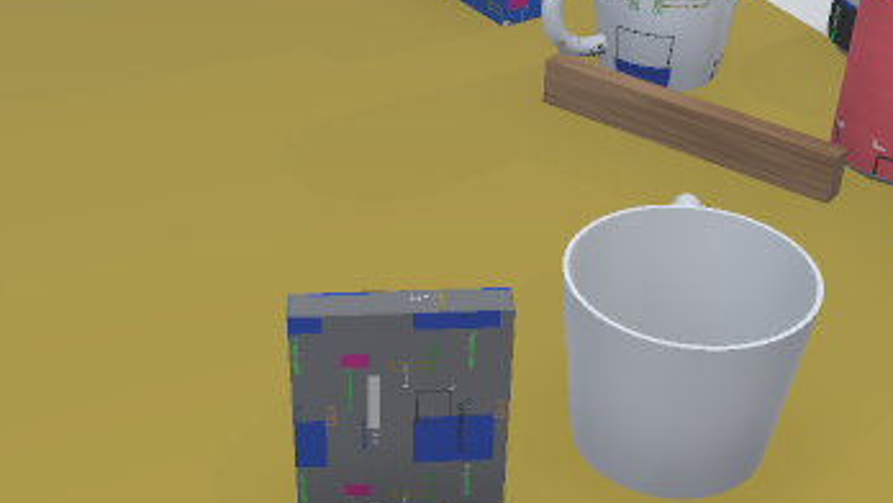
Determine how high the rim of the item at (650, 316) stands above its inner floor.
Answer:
6.0cm.
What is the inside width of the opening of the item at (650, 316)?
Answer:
7.9cm.
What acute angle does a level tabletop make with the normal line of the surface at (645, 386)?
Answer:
6 deg.
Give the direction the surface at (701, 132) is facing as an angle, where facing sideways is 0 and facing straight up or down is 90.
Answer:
0 deg.
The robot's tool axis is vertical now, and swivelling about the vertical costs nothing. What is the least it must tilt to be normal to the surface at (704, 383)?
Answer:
84 deg.
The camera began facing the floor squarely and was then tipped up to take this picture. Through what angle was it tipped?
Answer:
57 deg.
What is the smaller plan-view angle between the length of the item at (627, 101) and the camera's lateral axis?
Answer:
38 deg.
